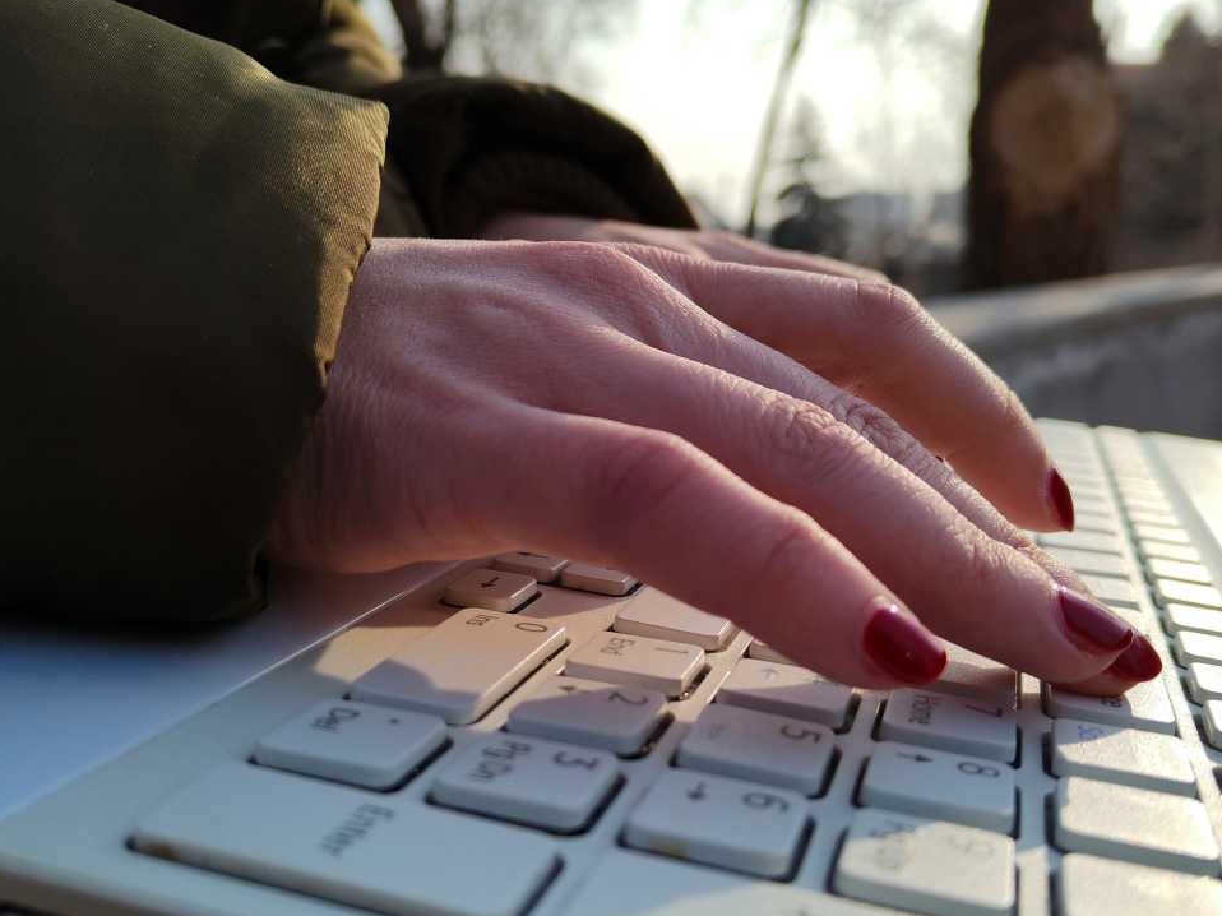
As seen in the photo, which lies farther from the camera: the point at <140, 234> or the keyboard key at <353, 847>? The point at <140, 234>, it's more distant.
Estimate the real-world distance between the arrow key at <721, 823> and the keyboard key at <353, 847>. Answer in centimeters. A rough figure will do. They're about 3cm apart.
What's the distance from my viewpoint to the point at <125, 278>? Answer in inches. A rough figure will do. That's 5in.
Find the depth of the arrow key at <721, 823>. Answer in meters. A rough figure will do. I'd say 0.12m.
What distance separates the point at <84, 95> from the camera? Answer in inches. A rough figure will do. Approximately 6in.
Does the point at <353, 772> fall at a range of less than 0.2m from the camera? yep
